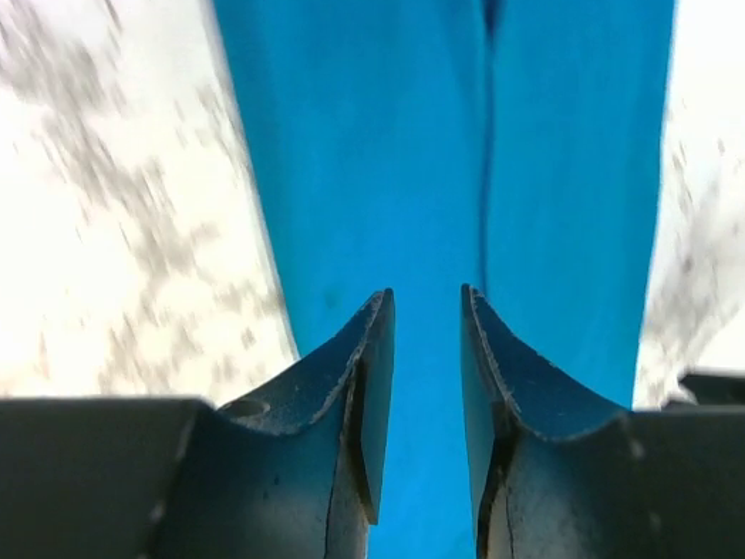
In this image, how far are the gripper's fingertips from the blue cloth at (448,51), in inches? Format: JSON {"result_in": 4.8}
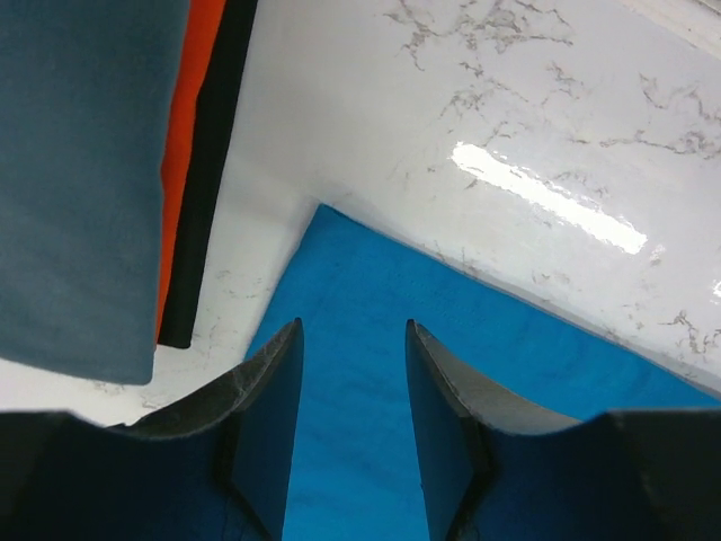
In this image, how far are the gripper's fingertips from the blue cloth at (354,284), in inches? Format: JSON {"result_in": 1.9}
